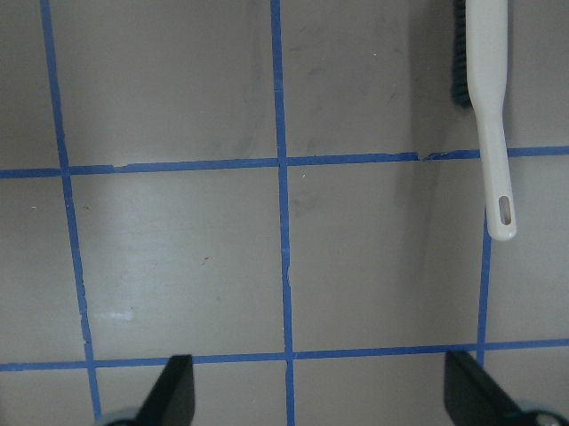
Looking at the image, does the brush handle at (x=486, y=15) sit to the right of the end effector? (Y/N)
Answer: Y.
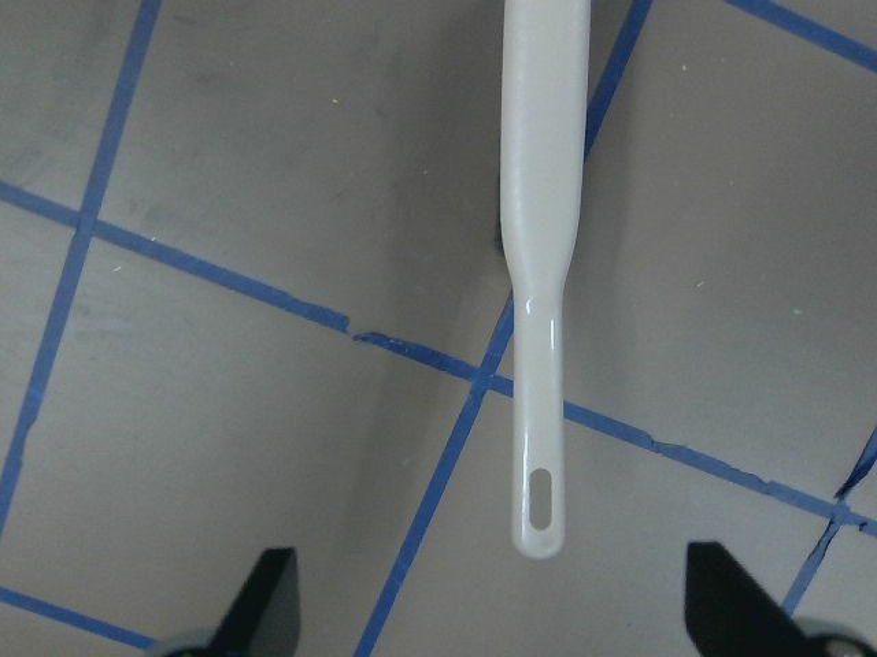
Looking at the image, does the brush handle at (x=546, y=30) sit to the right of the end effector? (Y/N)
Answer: Y.
